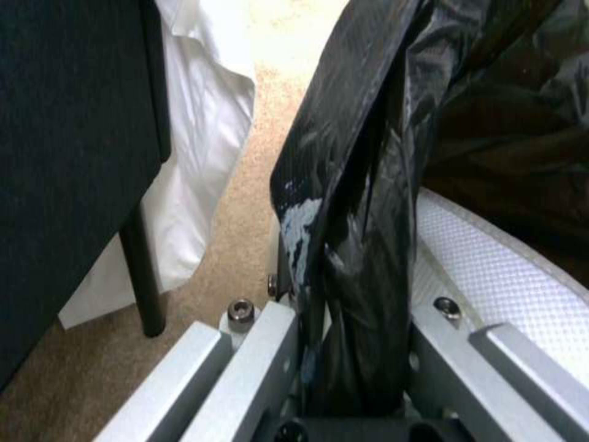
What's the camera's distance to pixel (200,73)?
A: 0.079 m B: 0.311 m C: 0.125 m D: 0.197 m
D
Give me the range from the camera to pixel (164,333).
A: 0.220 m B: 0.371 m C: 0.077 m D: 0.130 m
B
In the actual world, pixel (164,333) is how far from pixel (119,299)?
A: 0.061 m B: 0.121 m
A
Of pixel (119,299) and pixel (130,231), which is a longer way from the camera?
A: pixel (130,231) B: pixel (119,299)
B
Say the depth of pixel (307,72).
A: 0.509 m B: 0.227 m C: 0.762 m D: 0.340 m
C
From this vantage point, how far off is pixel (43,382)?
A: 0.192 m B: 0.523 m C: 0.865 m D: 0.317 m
D
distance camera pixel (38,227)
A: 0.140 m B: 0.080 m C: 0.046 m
A
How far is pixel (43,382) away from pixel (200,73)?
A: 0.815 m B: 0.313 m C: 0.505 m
B
